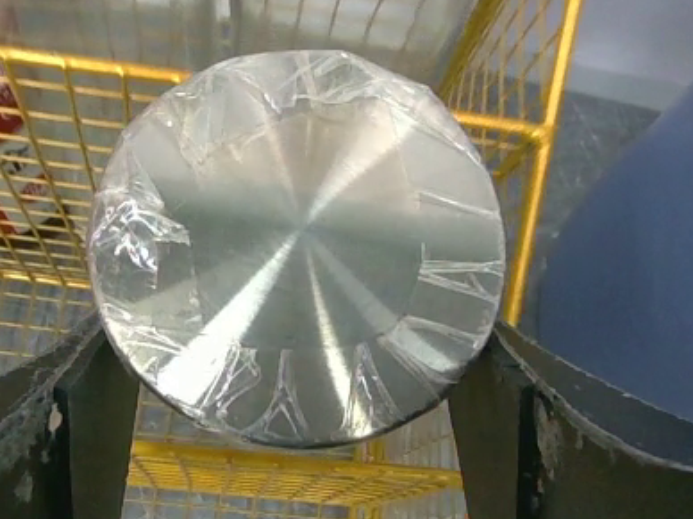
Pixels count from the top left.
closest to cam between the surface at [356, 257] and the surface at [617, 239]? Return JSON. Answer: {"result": "surface at [356, 257]"}
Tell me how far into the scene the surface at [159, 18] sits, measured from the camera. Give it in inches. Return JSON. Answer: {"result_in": 6.0}
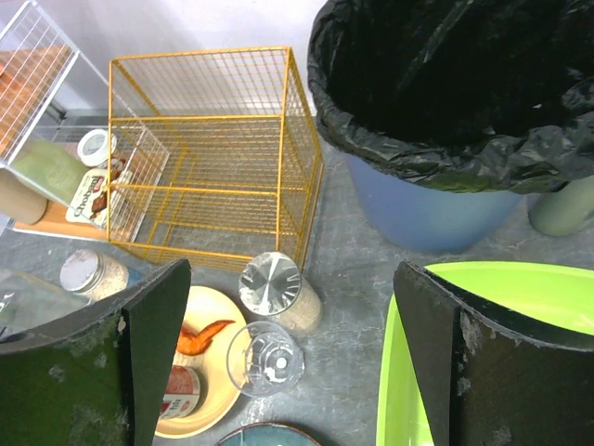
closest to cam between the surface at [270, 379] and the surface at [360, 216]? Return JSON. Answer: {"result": "surface at [270, 379]"}
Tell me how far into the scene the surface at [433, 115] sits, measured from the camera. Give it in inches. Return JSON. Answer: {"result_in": 19.2}
